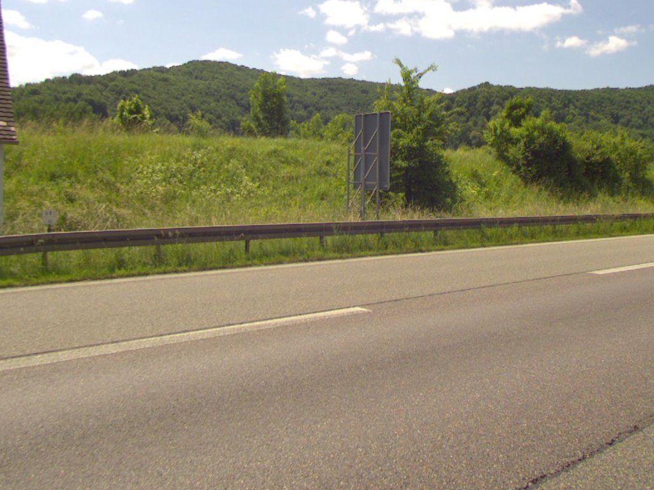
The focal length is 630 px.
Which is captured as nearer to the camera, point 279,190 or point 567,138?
point 279,190

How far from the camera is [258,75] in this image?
34475mm

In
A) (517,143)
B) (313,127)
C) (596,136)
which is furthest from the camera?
(313,127)

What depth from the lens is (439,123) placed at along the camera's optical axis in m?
24.3

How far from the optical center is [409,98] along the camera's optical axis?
2401cm

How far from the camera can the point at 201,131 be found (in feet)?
99.3

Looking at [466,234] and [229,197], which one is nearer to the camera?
[466,234]

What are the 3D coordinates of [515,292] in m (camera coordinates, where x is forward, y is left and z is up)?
(9.22, -2.76, -0.66)

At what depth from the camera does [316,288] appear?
9.53m

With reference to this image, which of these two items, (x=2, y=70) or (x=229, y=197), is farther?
(x=229, y=197)

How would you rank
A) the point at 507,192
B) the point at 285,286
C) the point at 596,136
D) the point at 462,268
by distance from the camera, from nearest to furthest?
the point at 285,286
the point at 462,268
the point at 507,192
the point at 596,136

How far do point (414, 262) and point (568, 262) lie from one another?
3.19 meters

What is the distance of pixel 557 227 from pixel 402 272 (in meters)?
10.9

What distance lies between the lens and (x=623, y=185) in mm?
33103

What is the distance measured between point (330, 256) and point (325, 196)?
36.6ft

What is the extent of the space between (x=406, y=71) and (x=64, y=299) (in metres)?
17.8

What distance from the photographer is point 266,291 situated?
9.29 meters

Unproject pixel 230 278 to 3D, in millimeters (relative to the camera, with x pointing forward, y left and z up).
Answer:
(10671, 1612, -529)

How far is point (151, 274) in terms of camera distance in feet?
36.7

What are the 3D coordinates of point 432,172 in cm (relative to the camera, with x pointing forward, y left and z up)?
(2309, -393, 260)

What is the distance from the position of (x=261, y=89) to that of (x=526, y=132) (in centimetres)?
1447

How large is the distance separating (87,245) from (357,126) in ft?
28.4

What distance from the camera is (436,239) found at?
1675 cm
